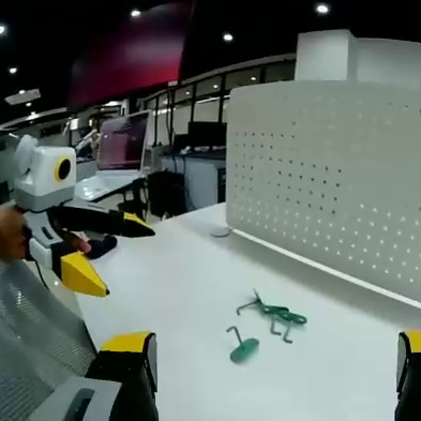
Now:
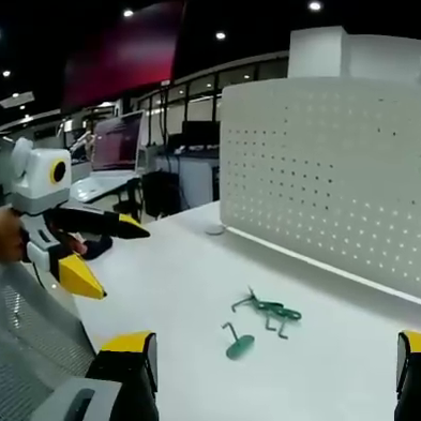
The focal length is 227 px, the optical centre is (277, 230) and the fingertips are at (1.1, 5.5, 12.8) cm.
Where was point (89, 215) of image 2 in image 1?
[94, 214]
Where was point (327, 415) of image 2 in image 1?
[330, 419]
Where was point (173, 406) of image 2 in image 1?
[175, 407]
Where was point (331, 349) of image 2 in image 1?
[336, 354]
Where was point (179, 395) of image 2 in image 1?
[181, 397]
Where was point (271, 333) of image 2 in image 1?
[276, 338]
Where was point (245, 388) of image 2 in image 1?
[249, 392]
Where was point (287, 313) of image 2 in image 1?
[293, 317]
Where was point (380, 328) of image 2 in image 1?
[387, 334]
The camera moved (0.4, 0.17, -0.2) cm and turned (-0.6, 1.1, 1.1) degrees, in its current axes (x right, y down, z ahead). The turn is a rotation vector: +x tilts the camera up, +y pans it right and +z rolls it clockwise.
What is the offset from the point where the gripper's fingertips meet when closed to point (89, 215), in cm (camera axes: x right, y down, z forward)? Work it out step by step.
In image 1: (94, 214)
Lens distortion: too large to triangulate
Depth by eye ≈ 20.0 cm
Right of the camera ≈ -22.3 cm
Down from the camera ≈ -1.8 cm
Offset = (right, down, depth) - fingertips = (-22.3, -1.8, 20.0) - (1.1, 5.5, 12.8) = (-23.4, -7.3, 7.2) cm
Between the fingers? no
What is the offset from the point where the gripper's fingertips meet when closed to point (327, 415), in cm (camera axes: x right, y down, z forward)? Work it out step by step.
In image 1: (330, 419)
Lens distortion: too large to triangulate
Depth by eye ≈ 18.1 cm
Right of the camera ≈ 5.4 cm
Down from the camera ≈ 20.0 cm
Offset = (right, down, depth) - fingertips = (5.4, 20.0, 18.1) - (1.1, 5.5, 12.8) = (4.3, 14.5, 5.3) cm
Between the fingers? no
